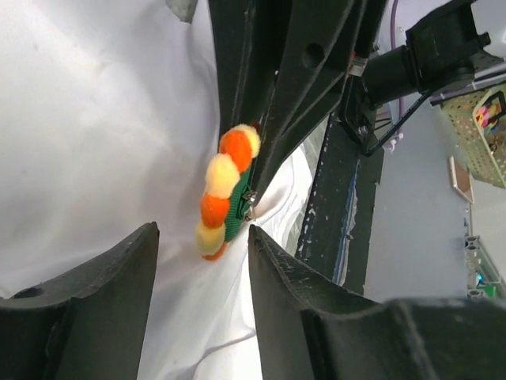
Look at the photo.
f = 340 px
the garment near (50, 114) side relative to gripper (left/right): left
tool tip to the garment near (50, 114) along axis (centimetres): 6.7
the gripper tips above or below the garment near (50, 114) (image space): below
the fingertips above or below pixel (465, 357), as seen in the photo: above
